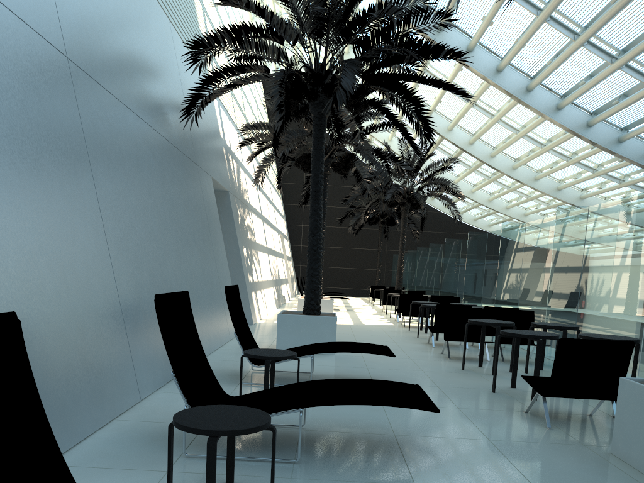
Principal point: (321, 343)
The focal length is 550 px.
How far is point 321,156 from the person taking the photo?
9.38m

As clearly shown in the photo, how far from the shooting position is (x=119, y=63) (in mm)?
6559

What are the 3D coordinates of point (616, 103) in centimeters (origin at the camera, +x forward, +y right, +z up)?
(1350, 724, 591)

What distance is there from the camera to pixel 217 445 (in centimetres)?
423

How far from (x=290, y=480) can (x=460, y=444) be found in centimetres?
166

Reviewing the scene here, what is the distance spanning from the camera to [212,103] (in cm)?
1294

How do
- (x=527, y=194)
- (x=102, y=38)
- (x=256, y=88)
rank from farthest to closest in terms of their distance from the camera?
(x=256, y=88)
(x=527, y=194)
(x=102, y=38)

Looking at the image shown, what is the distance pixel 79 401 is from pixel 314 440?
185 centimetres

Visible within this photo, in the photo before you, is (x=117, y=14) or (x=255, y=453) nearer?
(x=255, y=453)

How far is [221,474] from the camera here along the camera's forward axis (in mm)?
3644

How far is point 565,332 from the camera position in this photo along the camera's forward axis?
26.1 ft

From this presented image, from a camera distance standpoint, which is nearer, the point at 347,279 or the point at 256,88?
the point at 256,88

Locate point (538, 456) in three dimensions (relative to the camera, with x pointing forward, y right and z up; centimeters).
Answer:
(437, 173, -90)

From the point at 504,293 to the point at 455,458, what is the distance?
841cm

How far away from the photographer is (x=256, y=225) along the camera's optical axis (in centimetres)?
1786

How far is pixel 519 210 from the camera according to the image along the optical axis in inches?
1064

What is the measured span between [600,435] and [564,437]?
1.34 feet

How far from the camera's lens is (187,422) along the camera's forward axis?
300 centimetres

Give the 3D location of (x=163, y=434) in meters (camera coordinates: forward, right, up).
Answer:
(4.44, -1.29, -0.73)

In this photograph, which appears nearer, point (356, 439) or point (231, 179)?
point (356, 439)

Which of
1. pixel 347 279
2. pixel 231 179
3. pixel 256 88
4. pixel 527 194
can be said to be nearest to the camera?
pixel 231 179

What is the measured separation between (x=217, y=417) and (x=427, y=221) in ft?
106

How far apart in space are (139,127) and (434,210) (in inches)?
1128
